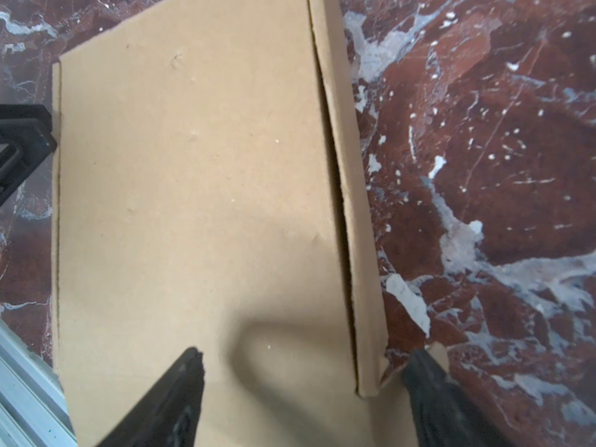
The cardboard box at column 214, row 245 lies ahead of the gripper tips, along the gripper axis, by 32 mm.
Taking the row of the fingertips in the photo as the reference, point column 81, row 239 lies above it.
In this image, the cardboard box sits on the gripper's left.
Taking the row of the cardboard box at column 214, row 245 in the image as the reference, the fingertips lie below it.
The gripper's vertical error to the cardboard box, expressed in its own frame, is 19 mm up.
